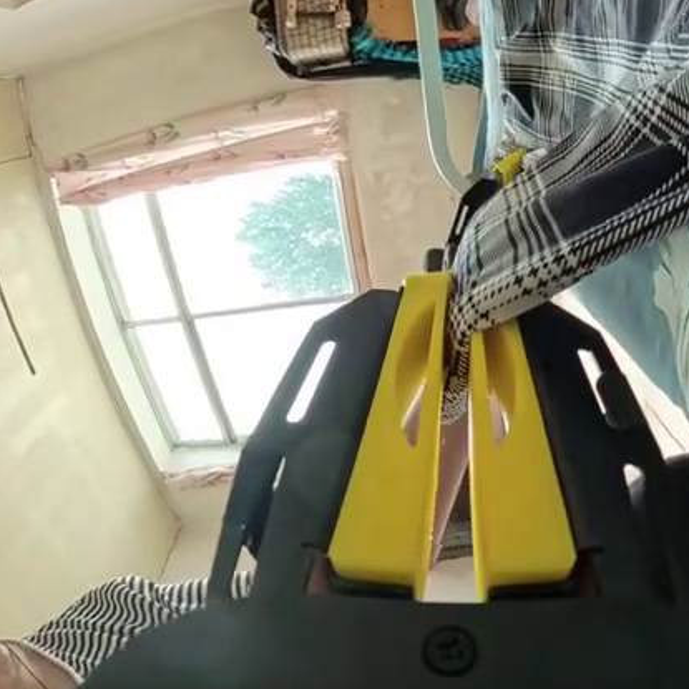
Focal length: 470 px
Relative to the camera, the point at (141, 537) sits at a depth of 408cm.
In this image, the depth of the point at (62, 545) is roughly 315cm.
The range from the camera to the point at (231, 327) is 385cm.
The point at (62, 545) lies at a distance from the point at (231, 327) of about 220cm.
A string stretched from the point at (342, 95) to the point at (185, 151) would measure 113cm.
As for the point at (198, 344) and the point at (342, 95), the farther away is the point at (198, 344).
